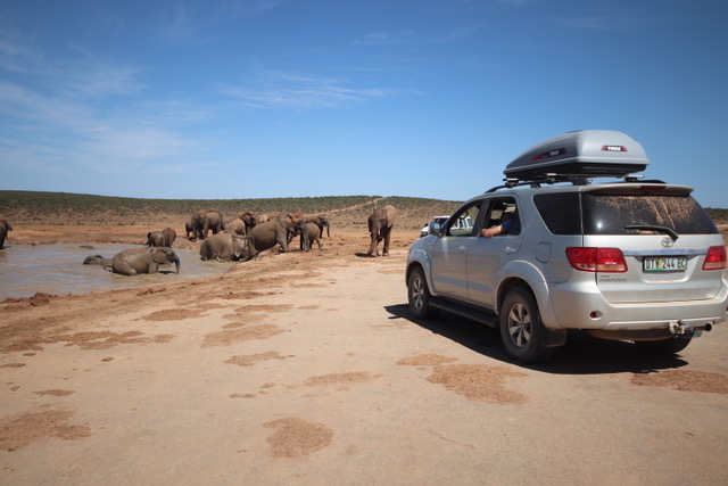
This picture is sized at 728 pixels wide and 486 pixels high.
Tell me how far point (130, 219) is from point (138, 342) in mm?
66602

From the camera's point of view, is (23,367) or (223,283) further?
(223,283)

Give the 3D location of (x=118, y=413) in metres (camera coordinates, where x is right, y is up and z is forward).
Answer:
(-2.20, -1.53, 4.57)

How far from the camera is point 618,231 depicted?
5133 mm

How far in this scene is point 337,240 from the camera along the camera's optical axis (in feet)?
115

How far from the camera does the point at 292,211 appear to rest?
75.4 metres

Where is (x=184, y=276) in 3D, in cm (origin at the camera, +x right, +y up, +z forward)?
(-640, -118, 1817)

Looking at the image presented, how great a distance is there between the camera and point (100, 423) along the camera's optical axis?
4352mm

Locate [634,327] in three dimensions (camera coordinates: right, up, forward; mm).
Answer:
(2711, -845, 5105)

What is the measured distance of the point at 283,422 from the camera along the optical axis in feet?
14.0

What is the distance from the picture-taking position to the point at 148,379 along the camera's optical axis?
5520 mm

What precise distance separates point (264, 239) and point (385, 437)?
794 inches

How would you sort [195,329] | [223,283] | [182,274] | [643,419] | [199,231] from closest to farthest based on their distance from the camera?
[643,419], [195,329], [223,283], [182,274], [199,231]

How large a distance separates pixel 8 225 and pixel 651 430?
30.9 meters

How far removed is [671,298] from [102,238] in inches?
1486

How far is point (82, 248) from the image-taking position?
92.1 ft

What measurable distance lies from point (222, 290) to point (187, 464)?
8821mm

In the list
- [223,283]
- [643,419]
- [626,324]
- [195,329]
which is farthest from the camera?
[223,283]

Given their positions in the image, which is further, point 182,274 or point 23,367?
point 182,274

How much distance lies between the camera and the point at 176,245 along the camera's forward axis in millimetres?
30156

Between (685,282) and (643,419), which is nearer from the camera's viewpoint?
(643,419)

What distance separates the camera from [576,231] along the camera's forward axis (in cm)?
520

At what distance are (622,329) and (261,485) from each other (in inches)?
149
